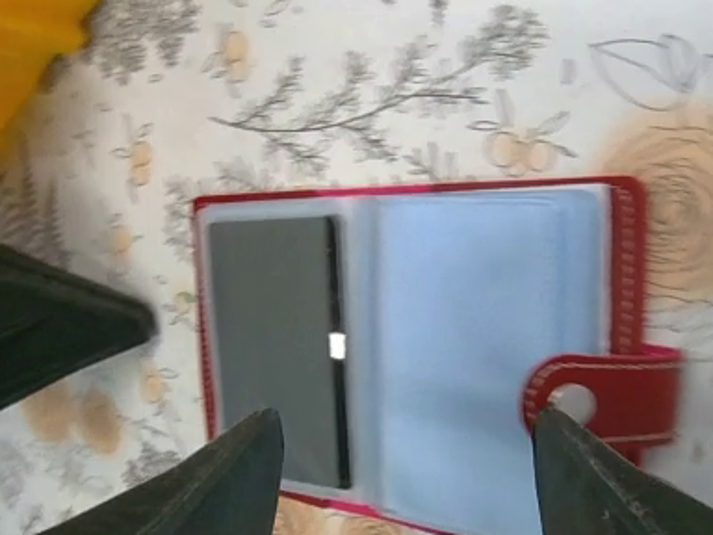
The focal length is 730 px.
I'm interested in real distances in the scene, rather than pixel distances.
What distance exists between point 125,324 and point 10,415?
0.13 meters

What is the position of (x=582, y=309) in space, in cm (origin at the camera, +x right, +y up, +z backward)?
(5.6, -1.0, -17.8)

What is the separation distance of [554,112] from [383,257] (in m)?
0.06

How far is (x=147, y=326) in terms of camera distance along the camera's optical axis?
0.28 metres

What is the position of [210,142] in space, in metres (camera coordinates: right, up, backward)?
(-0.050, 0.043, -0.263)

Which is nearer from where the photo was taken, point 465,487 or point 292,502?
point 465,487

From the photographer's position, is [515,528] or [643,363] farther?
[515,528]

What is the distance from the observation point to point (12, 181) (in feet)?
1.12

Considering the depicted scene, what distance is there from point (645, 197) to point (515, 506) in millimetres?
88

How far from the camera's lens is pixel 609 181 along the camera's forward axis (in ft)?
0.58

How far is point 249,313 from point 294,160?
2.03 inches

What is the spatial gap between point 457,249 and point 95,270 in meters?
0.17

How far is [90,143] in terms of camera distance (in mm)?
304

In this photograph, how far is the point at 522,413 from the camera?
0.618 ft

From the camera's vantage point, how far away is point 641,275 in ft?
0.57

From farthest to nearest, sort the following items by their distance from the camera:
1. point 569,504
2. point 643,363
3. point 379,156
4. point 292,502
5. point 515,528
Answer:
point 292,502, point 379,156, point 515,528, point 643,363, point 569,504

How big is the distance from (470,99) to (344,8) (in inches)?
2.04

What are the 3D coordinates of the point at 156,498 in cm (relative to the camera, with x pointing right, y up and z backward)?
(-2.6, -3.1, -9.6)

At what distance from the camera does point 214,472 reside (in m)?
0.10

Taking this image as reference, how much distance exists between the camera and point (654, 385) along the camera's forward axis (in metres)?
0.17

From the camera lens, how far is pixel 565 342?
0.595 feet

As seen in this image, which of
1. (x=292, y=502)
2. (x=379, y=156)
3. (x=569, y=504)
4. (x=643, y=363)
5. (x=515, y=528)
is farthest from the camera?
(x=292, y=502)

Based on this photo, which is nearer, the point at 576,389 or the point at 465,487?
the point at 576,389
